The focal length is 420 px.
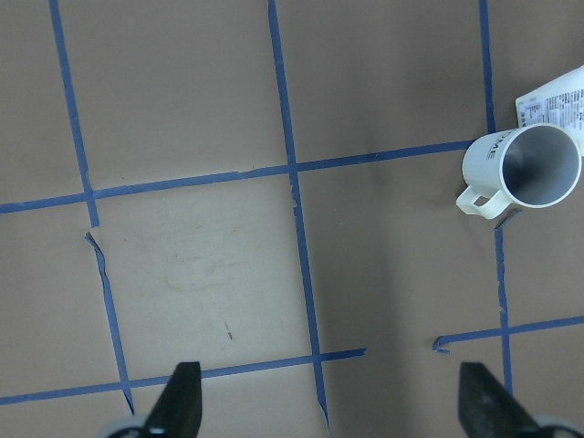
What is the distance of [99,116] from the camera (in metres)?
0.484

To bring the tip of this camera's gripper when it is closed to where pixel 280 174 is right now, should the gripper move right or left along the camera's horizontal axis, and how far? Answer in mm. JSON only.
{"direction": "left", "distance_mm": 30}

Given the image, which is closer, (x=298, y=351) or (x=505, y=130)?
(x=505, y=130)

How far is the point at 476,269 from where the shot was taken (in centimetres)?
52.2

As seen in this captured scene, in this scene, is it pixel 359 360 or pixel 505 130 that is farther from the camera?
pixel 359 360

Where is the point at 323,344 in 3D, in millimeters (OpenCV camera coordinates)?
(34, 158, 528)

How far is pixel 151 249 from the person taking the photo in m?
0.506

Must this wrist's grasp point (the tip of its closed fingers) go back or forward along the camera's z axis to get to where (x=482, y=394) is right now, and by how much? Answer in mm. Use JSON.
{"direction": "back", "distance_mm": 33}

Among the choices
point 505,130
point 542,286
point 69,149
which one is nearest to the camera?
point 505,130

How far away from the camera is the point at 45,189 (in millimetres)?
493

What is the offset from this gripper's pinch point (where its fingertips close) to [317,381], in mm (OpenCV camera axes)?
(15, 149, 373)

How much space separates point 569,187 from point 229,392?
0.451 meters

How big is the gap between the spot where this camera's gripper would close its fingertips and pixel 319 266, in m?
0.355

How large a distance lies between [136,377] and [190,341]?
0.269 ft

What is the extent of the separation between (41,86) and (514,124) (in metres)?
0.551

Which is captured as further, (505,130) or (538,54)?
(538,54)

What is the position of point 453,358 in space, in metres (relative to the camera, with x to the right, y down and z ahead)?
(0.199, 0.178, 0.536)

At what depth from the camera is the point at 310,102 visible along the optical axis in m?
0.490

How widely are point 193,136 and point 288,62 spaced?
139mm

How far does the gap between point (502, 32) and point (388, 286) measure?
1.069 ft

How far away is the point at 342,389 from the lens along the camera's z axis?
0.536 metres

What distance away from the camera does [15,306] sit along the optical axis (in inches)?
20.02

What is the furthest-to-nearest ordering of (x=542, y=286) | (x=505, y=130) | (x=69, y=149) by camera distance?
(x=542, y=286), (x=69, y=149), (x=505, y=130)

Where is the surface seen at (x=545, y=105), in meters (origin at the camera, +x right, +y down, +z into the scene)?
(0.283, -0.128, 0.478)

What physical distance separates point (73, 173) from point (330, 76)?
12.59 inches

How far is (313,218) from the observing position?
0.507m

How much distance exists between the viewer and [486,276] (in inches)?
20.62
